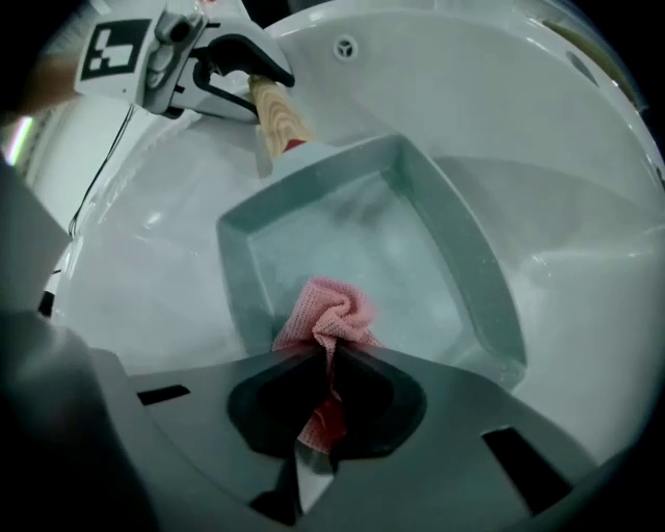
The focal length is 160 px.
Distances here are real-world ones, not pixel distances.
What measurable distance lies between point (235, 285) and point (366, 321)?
98mm

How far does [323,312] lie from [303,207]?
0.294 feet

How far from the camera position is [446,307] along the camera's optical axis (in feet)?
0.341

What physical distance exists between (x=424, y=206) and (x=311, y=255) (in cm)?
10.0

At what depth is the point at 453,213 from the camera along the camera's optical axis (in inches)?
3.49

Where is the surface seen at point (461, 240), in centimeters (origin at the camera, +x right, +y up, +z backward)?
(9.0, 1.5, -8.9)

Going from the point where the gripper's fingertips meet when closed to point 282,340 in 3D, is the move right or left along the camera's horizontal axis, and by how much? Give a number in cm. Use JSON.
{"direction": "left", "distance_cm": 3.0}

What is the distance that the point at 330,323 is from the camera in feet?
0.329

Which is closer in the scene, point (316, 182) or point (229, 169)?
point (316, 182)

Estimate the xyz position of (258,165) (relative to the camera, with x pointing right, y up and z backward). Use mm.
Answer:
(-92, 123, -169)

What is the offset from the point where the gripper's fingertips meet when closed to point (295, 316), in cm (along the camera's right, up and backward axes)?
(-1.9, 1.4, -0.3)

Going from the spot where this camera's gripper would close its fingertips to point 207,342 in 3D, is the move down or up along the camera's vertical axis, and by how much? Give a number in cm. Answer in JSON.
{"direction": "down", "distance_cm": 3.3}

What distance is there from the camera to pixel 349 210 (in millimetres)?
127

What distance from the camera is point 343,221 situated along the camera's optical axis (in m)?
0.126

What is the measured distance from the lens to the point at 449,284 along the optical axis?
105mm

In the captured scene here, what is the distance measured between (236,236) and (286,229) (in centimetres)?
4.4

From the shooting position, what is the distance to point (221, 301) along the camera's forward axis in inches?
5.84

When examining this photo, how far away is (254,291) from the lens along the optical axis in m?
0.119

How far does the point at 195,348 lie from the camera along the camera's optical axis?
131 mm

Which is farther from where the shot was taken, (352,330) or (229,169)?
(229,169)

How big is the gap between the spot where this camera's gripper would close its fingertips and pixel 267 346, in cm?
4.1

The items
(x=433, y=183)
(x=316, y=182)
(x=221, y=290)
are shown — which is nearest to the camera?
(x=433, y=183)

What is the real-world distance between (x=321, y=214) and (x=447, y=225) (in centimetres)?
9.9

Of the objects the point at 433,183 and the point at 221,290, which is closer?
the point at 433,183

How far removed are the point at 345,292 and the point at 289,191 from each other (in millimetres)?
89

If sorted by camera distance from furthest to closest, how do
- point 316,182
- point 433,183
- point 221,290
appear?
point 221,290, point 316,182, point 433,183

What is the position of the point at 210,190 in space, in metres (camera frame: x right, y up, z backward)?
(-0.167, 0.100, -0.175)
